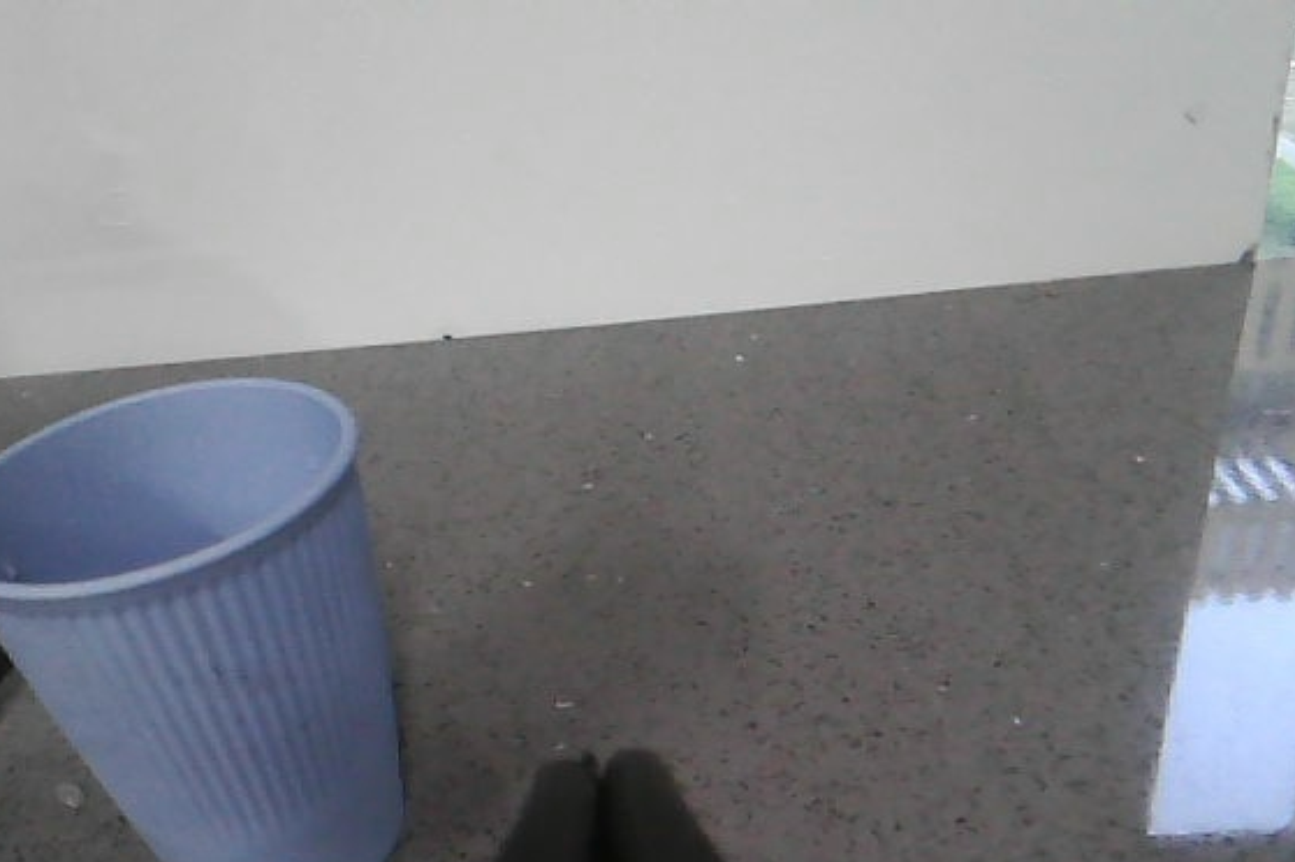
<question>Check whether the width of the light blue ribbed cup at (170, 589) is under 0.03 metres.</question>
<answer>no</answer>
<question>From end to end, how long is the light blue ribbed cup at (170, 589)? Round it.</question>
<answer>0.12 metres</answer>
<question>From this vantage point, how far off is the light blue ribbed cup at (170, 589)? Round it.</question>
<answer>0.20 metres</answer>
